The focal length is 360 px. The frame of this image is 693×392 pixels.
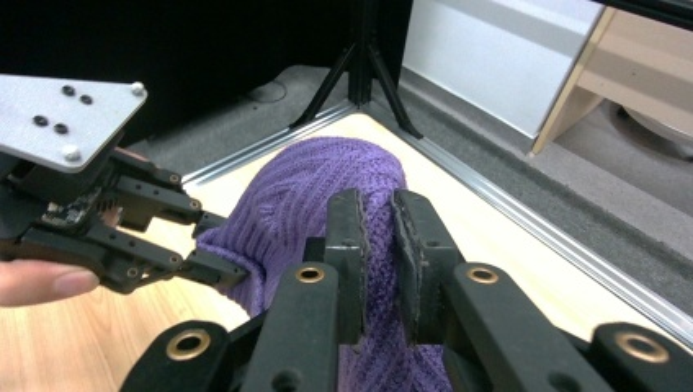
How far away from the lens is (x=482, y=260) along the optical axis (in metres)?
0.451

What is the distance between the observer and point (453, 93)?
5.222 feet

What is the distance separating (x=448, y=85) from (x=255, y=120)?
0.881 metres

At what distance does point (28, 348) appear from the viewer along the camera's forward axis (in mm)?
367

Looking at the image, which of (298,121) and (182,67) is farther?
(298,121)

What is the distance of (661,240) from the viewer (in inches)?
45.71

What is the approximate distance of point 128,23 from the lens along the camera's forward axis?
3.659 feet

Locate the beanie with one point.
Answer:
[303, 196]

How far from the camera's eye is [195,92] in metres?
1.421

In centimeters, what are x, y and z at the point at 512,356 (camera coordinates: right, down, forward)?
(2.3, 2.3, 5.0)

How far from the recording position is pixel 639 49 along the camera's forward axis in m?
1.026

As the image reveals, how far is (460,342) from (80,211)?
0.619 feet

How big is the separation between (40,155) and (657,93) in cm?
141.6

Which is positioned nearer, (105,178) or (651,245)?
(105,178)

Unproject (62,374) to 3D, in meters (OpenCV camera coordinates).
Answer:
(-0.281, 0.178, 0.351)

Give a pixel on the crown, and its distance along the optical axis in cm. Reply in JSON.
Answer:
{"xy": [376, 216], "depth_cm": 10.9}

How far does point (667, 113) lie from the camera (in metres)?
1.053

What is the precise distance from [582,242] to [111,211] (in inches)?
52.29

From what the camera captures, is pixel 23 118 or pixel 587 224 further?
pixel 587 224
